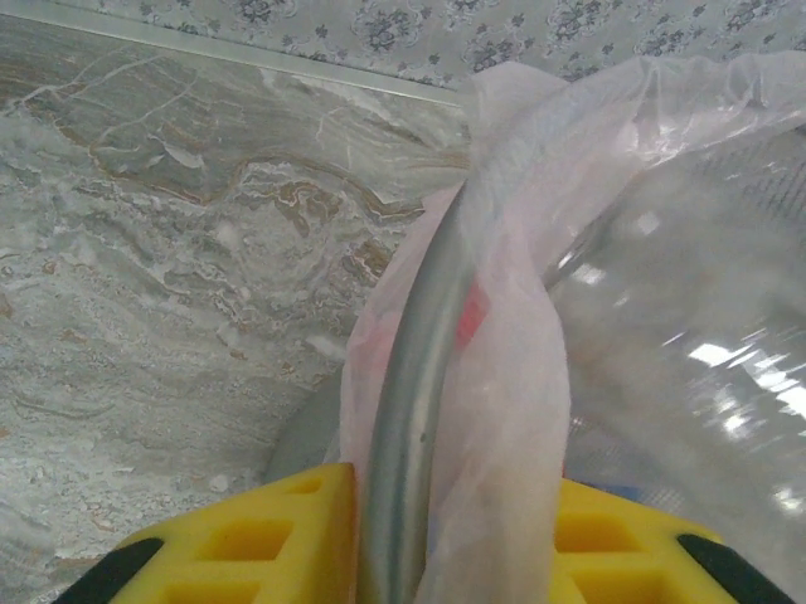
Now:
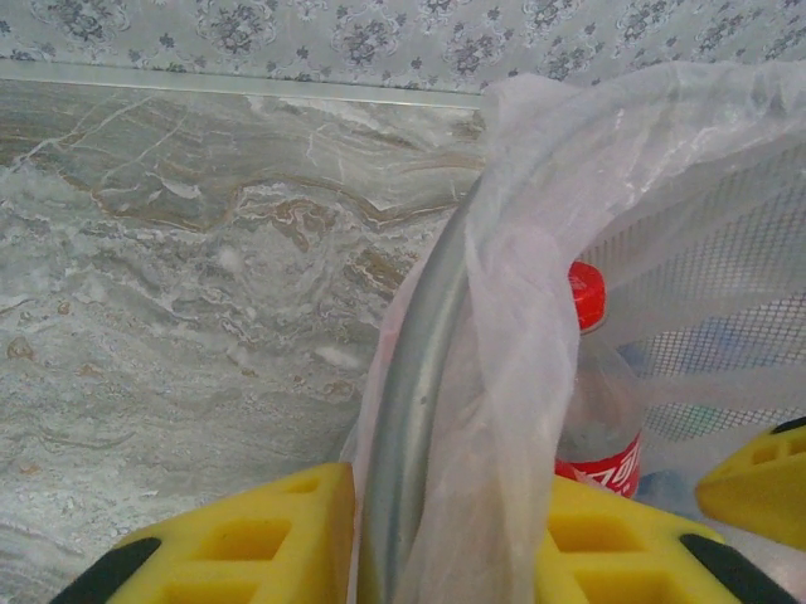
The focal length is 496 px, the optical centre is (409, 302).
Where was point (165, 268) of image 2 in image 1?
[160, 237]
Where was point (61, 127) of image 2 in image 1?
[61, 75]
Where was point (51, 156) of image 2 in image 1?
[47, 104]
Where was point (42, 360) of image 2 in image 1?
[21, 320]
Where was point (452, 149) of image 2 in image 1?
[460, 150]
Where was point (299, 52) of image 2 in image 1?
[317, 30]
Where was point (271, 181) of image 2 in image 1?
[277, 160]
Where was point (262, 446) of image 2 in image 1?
[245, 431]
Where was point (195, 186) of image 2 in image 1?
[199, 156]
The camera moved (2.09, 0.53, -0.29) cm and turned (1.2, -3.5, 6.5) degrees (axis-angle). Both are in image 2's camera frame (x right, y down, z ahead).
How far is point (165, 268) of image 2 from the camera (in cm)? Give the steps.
Same point in image 1: (160, 237)
Lens distortion: small
Without the rotation = (160, 237) rotated by (-1.2, 3.5, -6.5) degrees = (192, 275)
Disparity in x = 192 − 165 = 27 px
Pixels from centre = 192 − 409 = -217 px
Depth = (focal length × move right − pixels from centre × move ahead) ÷ disparity = (496 × 2.09 − (-217) × (-0.29)) ÷ 27 = (1036.64 − 62.93) ÷ 27 = 973.71 ÷ 27 = 36.1 cm
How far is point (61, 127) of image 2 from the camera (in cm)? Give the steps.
Same point in image 1: (61, 75)
Lens distortion: small
Without the rotation = (61, 75) rotated by (-1.2, 3.5, -6.5) degrees = (86, 133)
Disparity in x = 86 − 61 = 25 px
Pixels from centre = 86 − 409 = -323 px
Depth = (focal length × move right − pixels from centre × move ahead) ÷ disparity = (496 × 2.09 − (-323) × (-0.29)) ÷ 25 = (1036.64 − 93.67) ÷ 25 = 942.97 ÷ 25 = 37.7 cm
